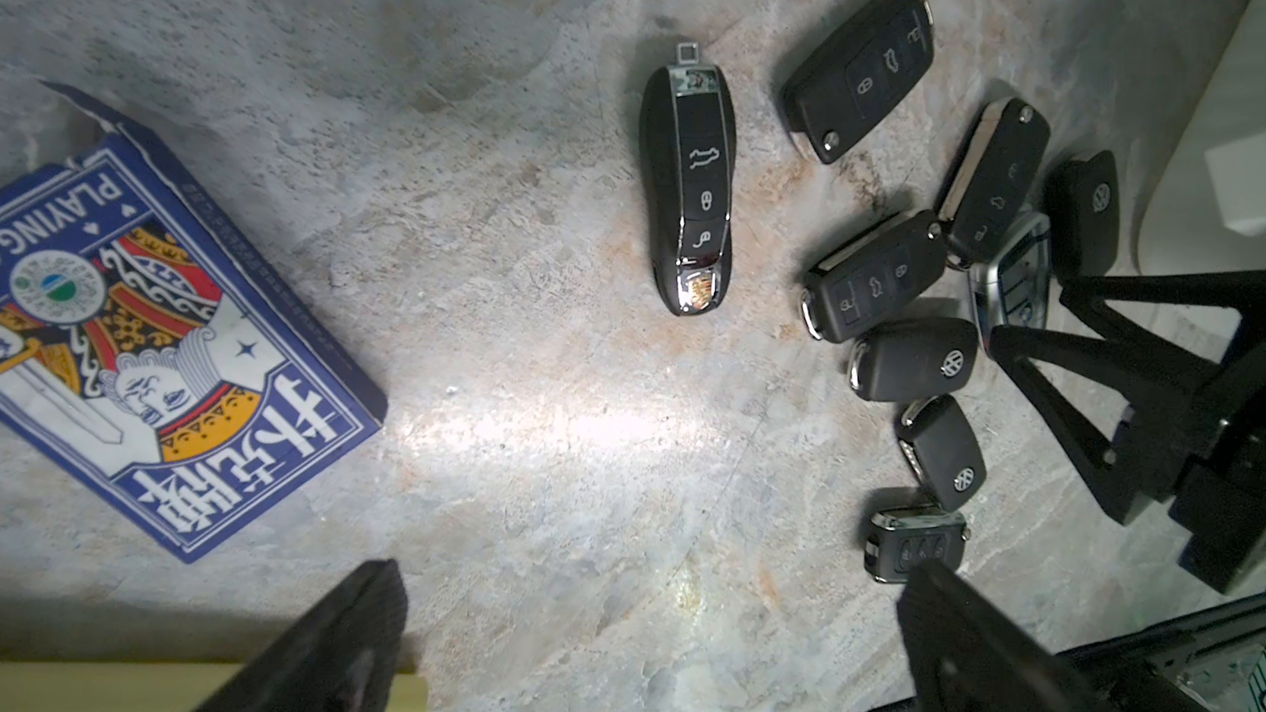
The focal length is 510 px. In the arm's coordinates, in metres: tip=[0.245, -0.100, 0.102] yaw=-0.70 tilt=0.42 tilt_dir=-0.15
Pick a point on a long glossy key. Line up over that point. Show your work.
Long glossy key: pixel (692, 200)
Going straight down, the gripper lands at: (552, 378)
Gap right in the image ≈ 0.043 m
Gap up in the image ≈ 0.058 m
Image right, in the arm's axes = (cos(yaw), sin(yaw)) = (cos(-0.70), sin(-0.70)) = (0.765, -0.644)
Image up, in the arm's axes = (-sin(yaw), cos(yaw)) = (0.644, 0.765)
Move = gap right * image right + gap up * image up = 0.043 * (0.765, -0.644) + 0.058 * (0.644, 0.765) = (0.070, 0.017) m
New position = tip + move = (0.245, -0.100) + (0.070, 0.017) = (0.315, -0.083) m
Distance to move = sqrt(0.070^2 + 0.017^2) = 0.072 m
Lined up before the move (within 0.02 m)? 0.072 >= 0.02, so no
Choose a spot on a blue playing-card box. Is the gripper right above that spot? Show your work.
Blue playing-card box: pixel (125, 335)
Going straight down, the gripper lands at: (552, 378)
Gap right in the image ≈ -0.102 m
Gap up in the image ≈ 0.034 m
Image right, in the arm's axes = (cos(yaw), sin(yaw)) = (cos(-0.70), sin(-0.70)) = (0.765, -0.644)
Image up, in the arm's axes = (-sin(yaw), cos(yaw)) = (0.644, 0.765)
Move = gap right * image right + gap up * image up = -0.102 * (0.765, -0.644) + 0.034 * (0.644, 0.765) = (-0.056, 0.092) m
New position = tip + move = (0.245, -0.100) + (-0.056, 0.092) = (0.189, -0.008) m
Distance to move = sqrt((-0.056)^2 + 0.092^2) = 0.108 m
Lined up (within 0.02 m)? 0.108 >= 0.02, so no
